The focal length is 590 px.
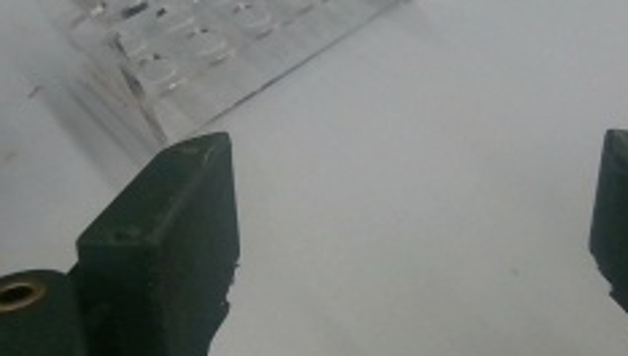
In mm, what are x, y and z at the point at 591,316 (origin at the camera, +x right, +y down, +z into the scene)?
(91, 46, 183)

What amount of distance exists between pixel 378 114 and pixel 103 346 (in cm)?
19.3

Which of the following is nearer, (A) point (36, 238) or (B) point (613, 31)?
(A) point (36, 238)

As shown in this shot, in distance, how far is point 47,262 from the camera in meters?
0.226

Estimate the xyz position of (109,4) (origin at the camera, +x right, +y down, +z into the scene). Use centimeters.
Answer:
(-6.9, -5.9, 20.7)

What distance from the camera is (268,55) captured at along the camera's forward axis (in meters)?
0.278

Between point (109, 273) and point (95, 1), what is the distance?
15.2 cm

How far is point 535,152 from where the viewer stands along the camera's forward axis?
22.9cm

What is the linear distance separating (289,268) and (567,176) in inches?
4.41

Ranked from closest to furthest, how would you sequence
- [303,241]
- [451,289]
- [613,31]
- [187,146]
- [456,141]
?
[187,146]
[451,289]
[303,241]
[456,141]
[613,31]

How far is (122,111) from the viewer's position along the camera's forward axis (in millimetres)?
274

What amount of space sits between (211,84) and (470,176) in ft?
0.397

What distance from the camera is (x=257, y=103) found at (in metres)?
0.265

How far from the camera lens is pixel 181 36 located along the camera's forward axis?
0.775 ft

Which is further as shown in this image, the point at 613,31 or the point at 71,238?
the point at 613,31

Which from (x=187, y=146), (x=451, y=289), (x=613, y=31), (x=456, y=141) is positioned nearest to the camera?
(x=187, y=146)

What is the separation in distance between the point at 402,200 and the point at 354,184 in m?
0.021

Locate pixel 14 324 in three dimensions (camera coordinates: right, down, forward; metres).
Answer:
(-0.033, 0.016, 0.068)

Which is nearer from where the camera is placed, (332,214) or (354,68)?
(332,214)

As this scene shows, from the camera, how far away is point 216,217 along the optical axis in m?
0.094

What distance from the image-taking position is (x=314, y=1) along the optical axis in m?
0.262

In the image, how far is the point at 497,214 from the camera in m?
0.213
